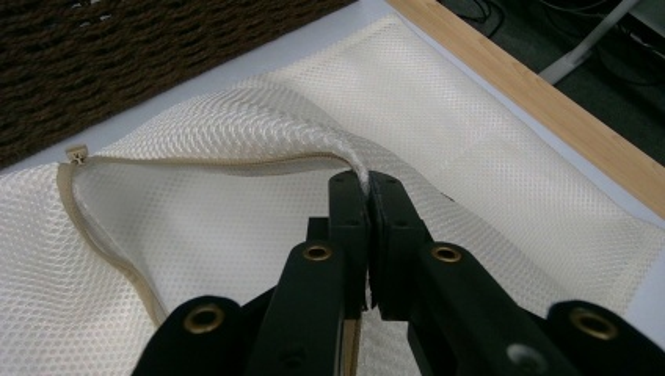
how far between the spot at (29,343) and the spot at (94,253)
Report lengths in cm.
5.3
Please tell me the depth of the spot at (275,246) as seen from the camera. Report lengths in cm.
21.8
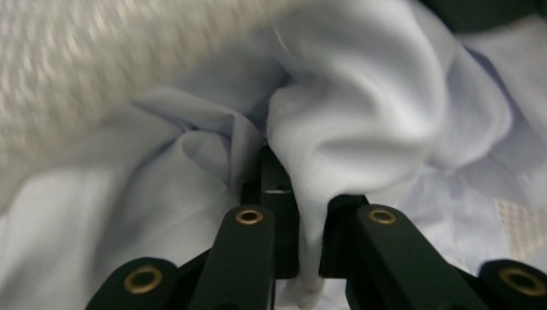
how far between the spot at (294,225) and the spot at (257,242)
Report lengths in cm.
3.0
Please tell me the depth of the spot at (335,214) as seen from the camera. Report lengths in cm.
8.5
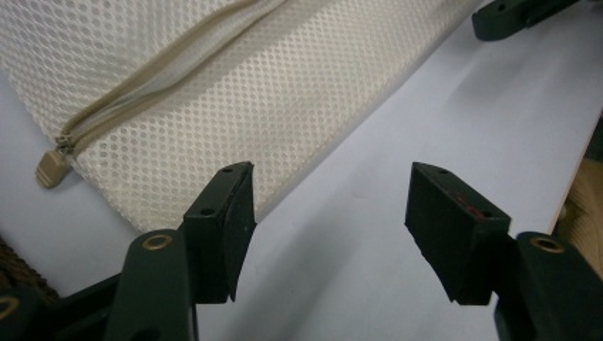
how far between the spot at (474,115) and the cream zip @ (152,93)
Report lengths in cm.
16.8
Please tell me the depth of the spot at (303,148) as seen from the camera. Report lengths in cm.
15.1
